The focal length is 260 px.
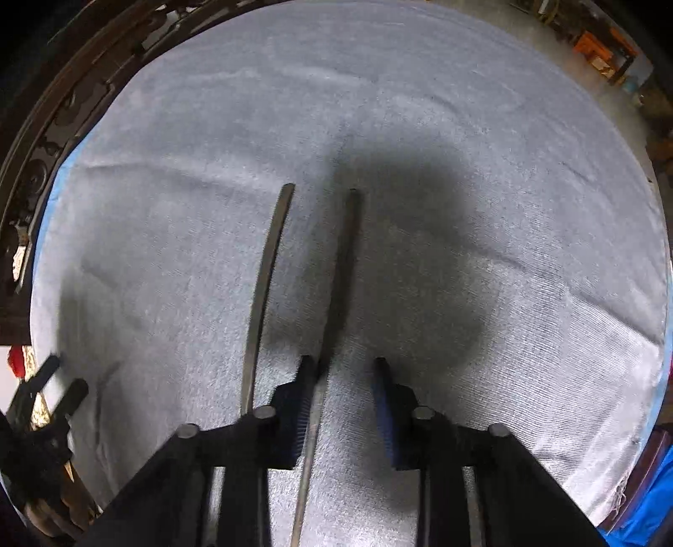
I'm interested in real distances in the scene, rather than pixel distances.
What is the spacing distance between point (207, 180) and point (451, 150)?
0.15 meters

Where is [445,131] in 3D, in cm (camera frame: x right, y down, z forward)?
(6.6, -10.4, 12.8)

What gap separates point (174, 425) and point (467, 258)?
19.9 cm

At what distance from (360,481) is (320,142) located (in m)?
0.19

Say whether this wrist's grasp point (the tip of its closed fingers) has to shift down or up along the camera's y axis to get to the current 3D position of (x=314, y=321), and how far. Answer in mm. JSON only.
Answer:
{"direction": "up", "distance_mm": 25}

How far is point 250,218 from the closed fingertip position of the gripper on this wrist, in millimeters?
94

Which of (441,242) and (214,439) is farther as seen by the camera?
(441,242)

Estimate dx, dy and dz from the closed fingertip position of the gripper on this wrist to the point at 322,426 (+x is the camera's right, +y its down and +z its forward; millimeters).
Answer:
(-10, 29, -10)

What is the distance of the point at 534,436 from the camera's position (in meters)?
0.11

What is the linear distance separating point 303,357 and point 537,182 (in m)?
0.18

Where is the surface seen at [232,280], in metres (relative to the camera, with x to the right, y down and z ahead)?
(-0.057, -0.009, 0.128)

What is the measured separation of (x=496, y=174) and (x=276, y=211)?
13.2cm

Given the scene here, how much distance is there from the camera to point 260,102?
0.455 ft

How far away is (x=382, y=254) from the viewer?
124 millimetres

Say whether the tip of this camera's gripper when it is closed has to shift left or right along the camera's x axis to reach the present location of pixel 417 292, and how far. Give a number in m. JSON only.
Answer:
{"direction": "right", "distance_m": 0.036}

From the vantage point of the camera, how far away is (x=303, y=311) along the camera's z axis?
0.407 feet

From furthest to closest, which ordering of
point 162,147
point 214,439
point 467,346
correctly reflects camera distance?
point 162,147
point 467,346
point 214,439

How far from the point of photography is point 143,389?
12.7 centimetres

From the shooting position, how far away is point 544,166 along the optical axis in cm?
12.3

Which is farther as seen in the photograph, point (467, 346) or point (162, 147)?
point (162, 147)

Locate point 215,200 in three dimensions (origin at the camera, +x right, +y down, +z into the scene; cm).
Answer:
(-7.4, -5.7, 13.3)

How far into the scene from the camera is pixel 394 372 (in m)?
0.12

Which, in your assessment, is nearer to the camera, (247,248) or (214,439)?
(214,439)

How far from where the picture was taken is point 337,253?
12.5 cm

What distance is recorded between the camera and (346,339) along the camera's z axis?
0.12 m

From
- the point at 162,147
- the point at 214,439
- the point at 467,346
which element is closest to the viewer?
the point at 214,439

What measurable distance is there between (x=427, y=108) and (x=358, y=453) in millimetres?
212
